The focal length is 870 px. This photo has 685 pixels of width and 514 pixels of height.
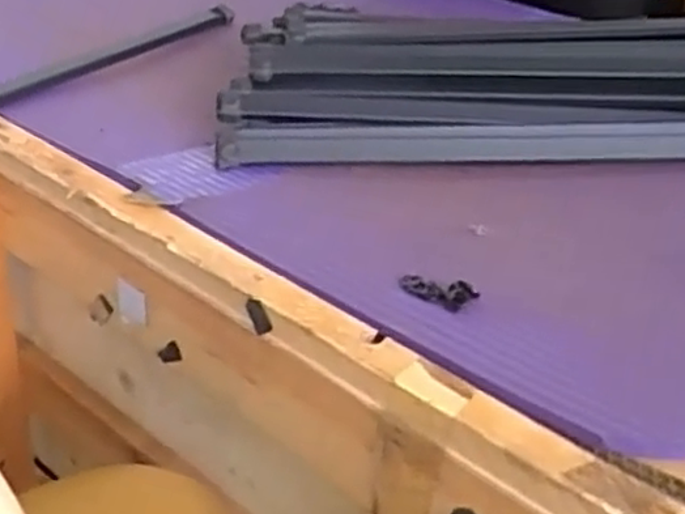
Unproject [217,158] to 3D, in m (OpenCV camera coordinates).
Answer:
(-0.095, -0.075, 0.656)

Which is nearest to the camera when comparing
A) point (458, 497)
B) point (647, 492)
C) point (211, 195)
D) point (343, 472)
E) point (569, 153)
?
point (647, 492)

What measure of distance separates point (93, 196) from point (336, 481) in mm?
250

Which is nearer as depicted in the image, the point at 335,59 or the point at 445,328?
the point at 445,328

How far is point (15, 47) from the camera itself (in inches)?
40.77

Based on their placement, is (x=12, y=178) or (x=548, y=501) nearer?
(x=548, y=501)

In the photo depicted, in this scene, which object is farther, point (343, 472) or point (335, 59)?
point (335, 59)

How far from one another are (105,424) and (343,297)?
30.4 centimetres

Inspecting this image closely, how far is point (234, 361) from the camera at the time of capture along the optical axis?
0.549 metres

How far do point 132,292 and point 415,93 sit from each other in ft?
0.953

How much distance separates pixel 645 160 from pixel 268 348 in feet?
1.265

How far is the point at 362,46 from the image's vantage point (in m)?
0.748

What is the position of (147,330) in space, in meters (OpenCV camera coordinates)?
(-0.136, 0.051, 0.597)

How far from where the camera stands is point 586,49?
31.08 inches

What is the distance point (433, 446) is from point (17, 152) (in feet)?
1.256

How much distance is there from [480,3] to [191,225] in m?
0.625

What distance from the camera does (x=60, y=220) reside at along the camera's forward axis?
2.025 feet

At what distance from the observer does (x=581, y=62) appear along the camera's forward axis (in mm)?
770

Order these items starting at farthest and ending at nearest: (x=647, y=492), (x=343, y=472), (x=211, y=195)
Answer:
(x=211, y=195)
(x=343, y=472)
(x=647, y=492)

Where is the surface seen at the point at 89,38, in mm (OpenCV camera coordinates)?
(-323, -279, 1086)

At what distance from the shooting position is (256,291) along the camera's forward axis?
20.46 inches

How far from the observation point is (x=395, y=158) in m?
0.688

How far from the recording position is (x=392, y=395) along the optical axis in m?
0.467
